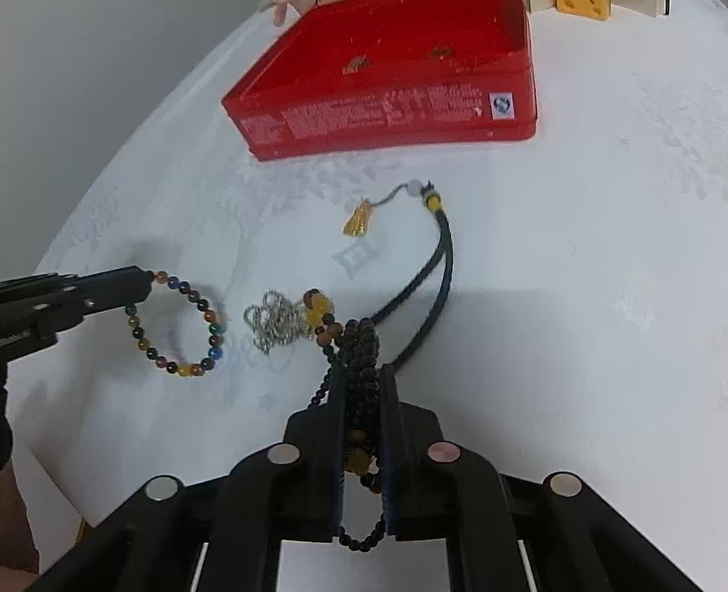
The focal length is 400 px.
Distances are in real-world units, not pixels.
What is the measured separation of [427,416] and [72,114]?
1350mm

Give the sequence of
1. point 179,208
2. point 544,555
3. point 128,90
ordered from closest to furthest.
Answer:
point 544,555 < point 179,208 < point 128,90

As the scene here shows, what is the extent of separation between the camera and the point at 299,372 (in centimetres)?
21.0

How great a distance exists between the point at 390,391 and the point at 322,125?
0.243 m

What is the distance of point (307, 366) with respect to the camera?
210 mm

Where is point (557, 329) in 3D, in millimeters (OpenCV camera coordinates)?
(92, 17, 173)

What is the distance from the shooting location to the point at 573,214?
0.203 metres

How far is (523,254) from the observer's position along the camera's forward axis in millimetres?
201

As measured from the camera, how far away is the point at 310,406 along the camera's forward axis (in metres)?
0.189

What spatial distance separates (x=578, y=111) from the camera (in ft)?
0.803

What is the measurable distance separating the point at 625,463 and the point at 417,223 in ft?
0.577

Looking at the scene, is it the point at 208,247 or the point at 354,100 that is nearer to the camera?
the point at 354,100

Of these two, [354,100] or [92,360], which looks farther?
[92,360]

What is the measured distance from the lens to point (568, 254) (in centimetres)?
19.1

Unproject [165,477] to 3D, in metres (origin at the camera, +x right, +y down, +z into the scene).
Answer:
(-0.040, 0.038, 0.068)

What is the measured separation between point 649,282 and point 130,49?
1.516 metres

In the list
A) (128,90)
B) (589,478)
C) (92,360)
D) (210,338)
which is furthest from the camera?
(128,90)

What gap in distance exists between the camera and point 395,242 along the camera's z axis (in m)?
0.236

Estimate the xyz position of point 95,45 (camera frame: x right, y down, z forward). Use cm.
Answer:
(-87.6, -79.9, 87.2)

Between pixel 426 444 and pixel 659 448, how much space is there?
0.404ft

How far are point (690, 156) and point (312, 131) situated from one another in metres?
0.287

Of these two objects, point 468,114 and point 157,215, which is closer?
point 468,114

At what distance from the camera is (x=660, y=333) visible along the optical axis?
5.92 inches
